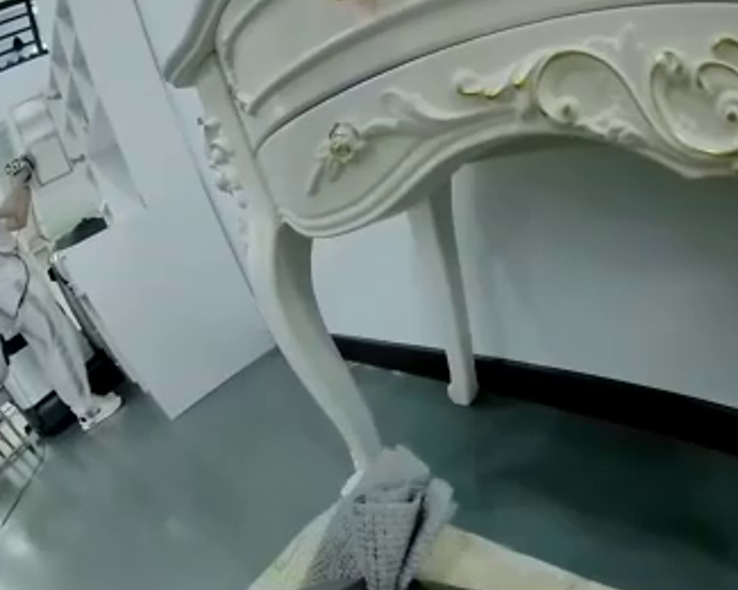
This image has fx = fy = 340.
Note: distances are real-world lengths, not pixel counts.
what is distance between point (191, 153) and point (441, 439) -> roughly 55.1 in
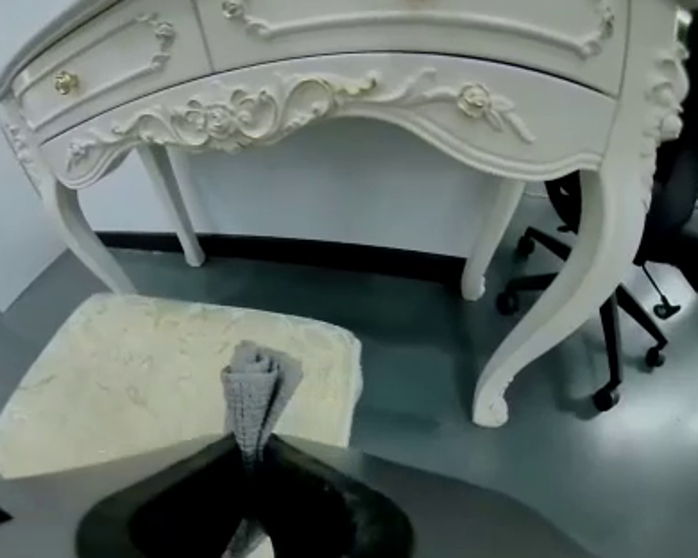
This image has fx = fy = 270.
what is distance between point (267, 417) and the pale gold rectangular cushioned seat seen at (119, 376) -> roughly 7.2 in
